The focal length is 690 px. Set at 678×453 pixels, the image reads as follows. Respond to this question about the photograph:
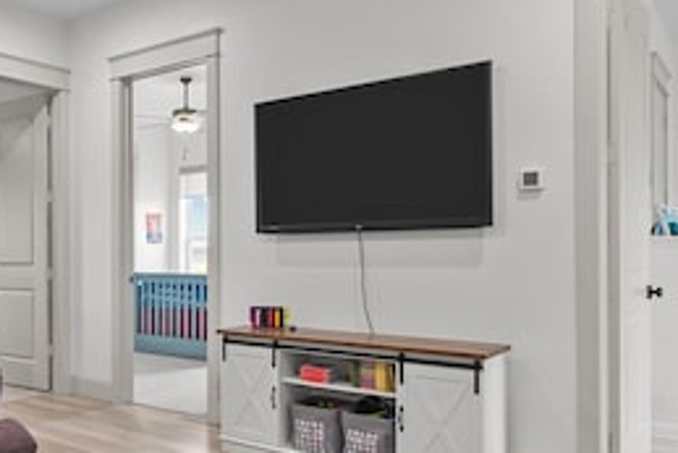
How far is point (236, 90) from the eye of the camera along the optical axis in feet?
15.2

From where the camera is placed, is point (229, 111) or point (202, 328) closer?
point (229, 111)

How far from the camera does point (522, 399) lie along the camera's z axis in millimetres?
3690

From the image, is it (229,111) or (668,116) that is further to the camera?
(668,116)

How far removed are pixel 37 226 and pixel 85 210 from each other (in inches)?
21.1

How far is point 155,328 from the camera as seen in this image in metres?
7.86

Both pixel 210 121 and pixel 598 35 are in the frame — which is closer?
pixel 598 35

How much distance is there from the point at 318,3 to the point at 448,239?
1650mm

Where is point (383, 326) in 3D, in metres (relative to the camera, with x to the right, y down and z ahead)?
(0.20, 0.57, 4.07)

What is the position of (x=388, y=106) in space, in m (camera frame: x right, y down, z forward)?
(0.21, -0.65, 4.05)

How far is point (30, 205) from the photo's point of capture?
553 cm

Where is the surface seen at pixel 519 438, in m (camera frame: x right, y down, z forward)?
(0.83, 1.06, 3.68)

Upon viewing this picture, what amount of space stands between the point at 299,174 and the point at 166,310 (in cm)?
412

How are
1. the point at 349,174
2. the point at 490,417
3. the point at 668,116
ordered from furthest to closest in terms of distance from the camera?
the point at 668,116 → the point at 349,174 → the point at 490,417

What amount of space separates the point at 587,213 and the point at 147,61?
10.2ft

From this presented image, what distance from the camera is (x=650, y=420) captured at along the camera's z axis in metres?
4.54

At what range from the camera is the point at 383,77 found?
416 cm

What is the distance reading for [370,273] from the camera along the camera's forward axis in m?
4.12

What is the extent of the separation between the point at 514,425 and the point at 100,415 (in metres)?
2.70

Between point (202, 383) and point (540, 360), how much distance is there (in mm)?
3273

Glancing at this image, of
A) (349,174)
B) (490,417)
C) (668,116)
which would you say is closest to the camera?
(490,417)

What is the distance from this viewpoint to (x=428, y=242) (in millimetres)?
3984

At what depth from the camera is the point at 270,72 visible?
4.53 metres
